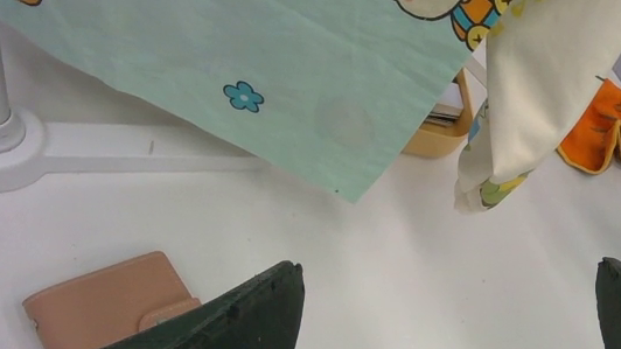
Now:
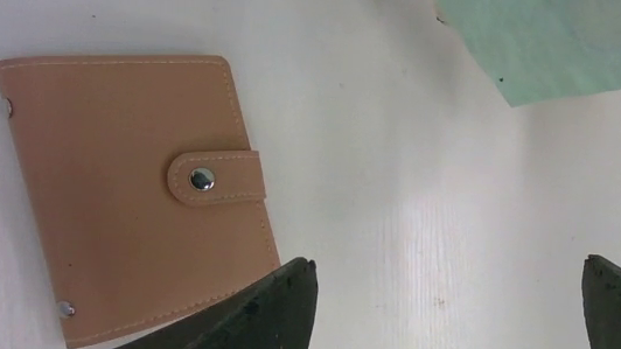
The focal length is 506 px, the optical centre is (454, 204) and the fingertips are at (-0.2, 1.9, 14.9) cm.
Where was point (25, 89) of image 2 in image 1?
[41, 309]
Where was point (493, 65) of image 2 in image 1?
[325, 185]
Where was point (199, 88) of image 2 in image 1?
[147, 272]
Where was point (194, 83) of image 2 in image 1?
[143, 271]
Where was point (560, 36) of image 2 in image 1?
[342, 150]
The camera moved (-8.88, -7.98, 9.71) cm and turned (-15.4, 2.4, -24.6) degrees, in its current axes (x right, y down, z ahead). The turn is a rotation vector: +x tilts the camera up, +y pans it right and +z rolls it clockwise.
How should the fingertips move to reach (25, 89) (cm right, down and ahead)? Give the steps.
In image 1: (41, 309)
Lens distortion: small
Without the rotation = (41, 309) rotated by (15.4, -2.4, 24.6) degrees = (15, -21)
Disparity in y = -21 − 89 = -110 px
Pixels from centre = -21 − 204 = -225 px
Depth = (focal length × move down − pixels from centre × move ahead) ÷ disparity = (506 × (-7.98) − (-225) × 9.71) ÷ (-110) = (-4037.88 − (-2184.75)) ÷ (-110) = -1853.13 ÷ (-110) = 16.8 cm
Right of the camera ≈ -14.4 cm
Down from the camera ≈ -3.9 cm
Offset = (right, down, depth) − fingertips = (-14.4, -3.9, 16.8) − (-0.2, 1.9, 14.9) = (-14.2, -5.8, 1.9) cm
Between the fingers? no
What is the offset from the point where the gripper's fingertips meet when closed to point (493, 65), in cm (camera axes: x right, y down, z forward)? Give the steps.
In image 1: (325, 185)
Lens distortion: small
Without the rotation = (325, 185) rotated by (15.4, -2.4, 24.6) degrees = (345, -15)
Disparity in x = 345 − 493 = -148 px
Pixels from centre = 345 − 454 = -109 px
Depth = (focal length × move right − pixels from centre × move ahead) ÷ disparity = (506 × (-8.88) − (-109) × 9.71) ÷ (-148) = (-4493.28 − (-1058.39)) ÷ (-148) = -3434.89 ÷ (-148) = 23.2 cm
Right of the camera = (x − centre x) × depth ÷ focal length = (493 − 454) × 23.2 ÷ 506 = 1.8 cm
Down from the camera = (y − centre y) × depth ÷ focal length = (65 − 204) × 23.2 ÷ 506 = -6.4 cm
Offset = (right, down, depth) − fingertips = (1.8, -6.4, 23.2) − (-0.2, 1.9, 14.9) = (2.0, -8.3, 8.3) cm
Between the fingers? no
